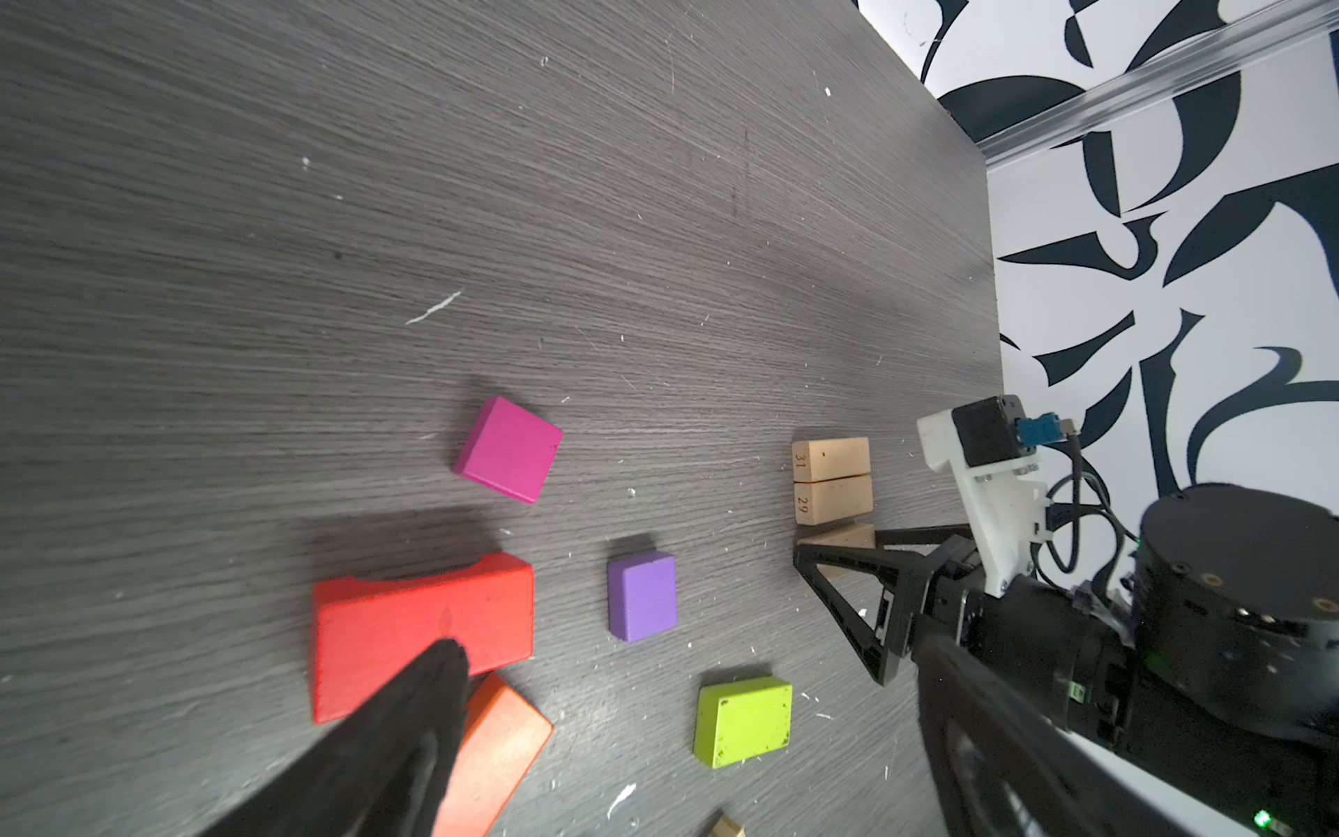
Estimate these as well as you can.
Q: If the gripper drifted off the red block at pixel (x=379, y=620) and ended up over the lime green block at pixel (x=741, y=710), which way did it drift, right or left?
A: Right.
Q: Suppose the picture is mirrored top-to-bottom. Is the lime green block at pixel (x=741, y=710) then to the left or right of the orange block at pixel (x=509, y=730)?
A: Right.
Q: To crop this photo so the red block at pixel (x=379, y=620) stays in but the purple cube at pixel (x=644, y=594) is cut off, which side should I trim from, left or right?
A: Right.
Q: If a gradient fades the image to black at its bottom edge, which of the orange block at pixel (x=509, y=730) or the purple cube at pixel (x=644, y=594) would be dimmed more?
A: The orange block.
